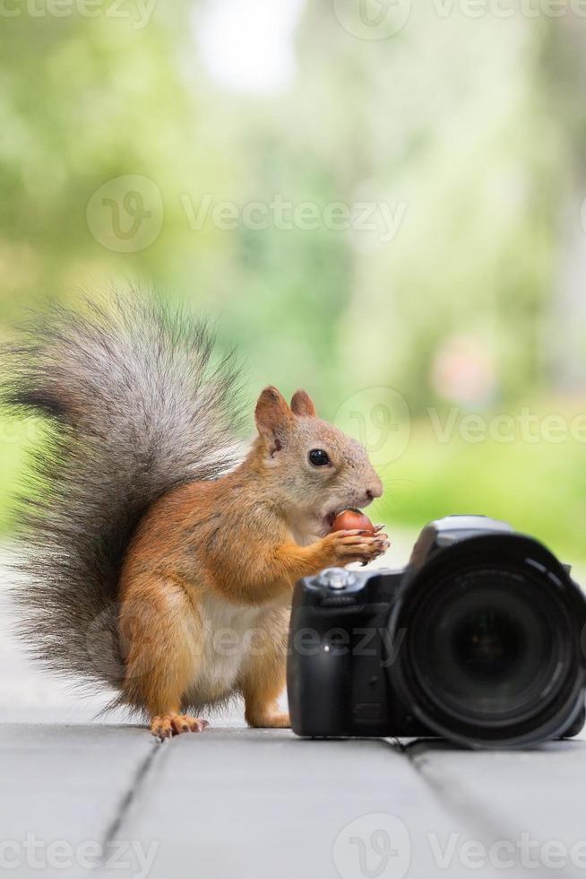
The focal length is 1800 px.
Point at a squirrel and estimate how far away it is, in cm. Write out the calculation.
Location: (169, 511)
Edges: (105, 303), (248, 723)
Size in pixels = √((248 - 105)² + (723 - 303)²) = 444 px
Actual size ≈ 23.3 cm
Distance = focal length × actual size / size in pixels = 1800 × 23.3 / 444 = 94.5 cm
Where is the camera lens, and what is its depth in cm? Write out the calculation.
Location: (489, 647)
Edges: (475, 718), (504, 571)
Size in pixels = √((504 - 475)² + (718 - 571)²) = 150 px
Actual size ≈ 6.4 cm
Distance = focal length × actual size / size in pixels = 1800 × 6.4 / 150 = 76.8 cm
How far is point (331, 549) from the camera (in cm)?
87.1
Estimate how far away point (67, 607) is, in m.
0.952
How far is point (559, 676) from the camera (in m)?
0.773
